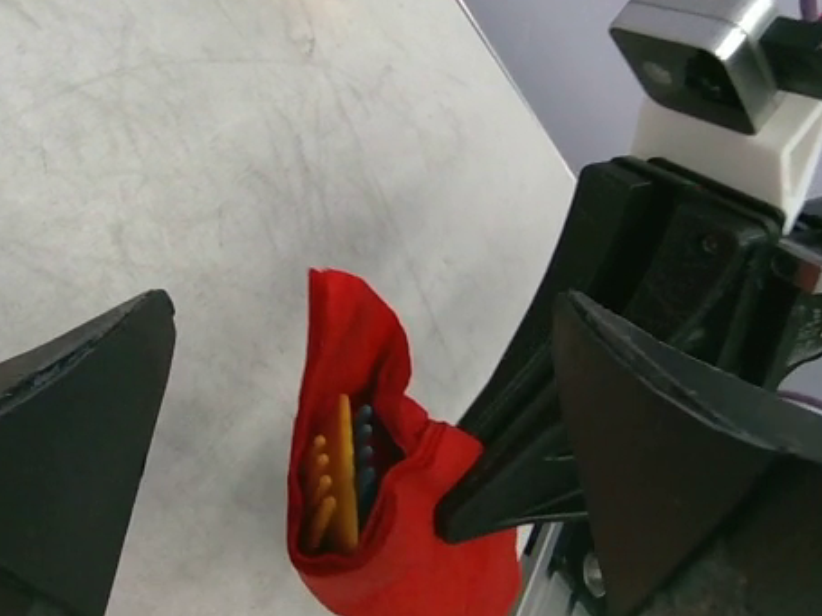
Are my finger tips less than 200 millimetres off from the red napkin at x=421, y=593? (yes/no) yes
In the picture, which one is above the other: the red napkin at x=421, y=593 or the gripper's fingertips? the gripper's fingertips
